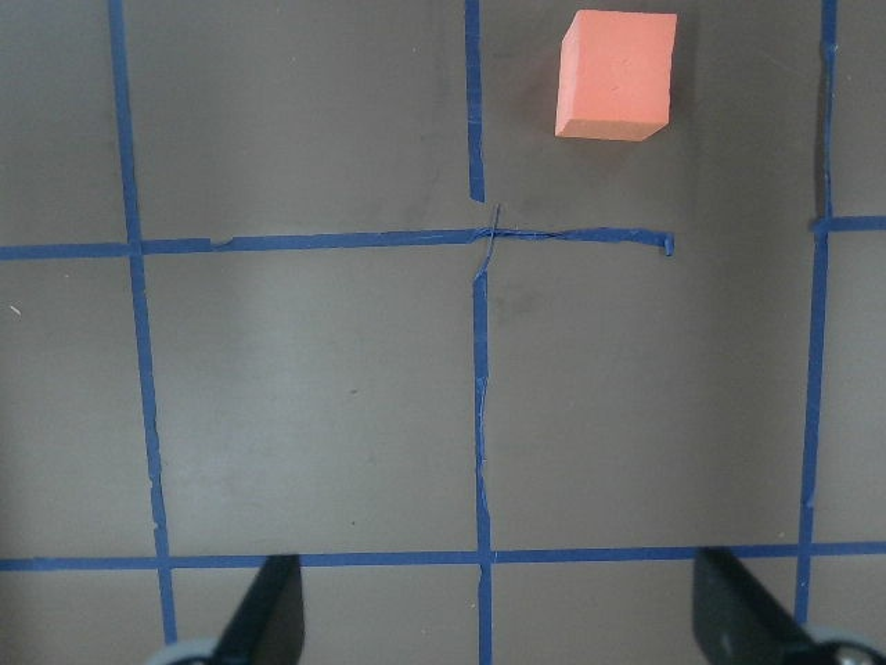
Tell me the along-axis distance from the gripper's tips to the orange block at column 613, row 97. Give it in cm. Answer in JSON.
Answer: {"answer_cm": 24.2}
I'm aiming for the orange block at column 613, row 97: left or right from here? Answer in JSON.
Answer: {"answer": "right"}
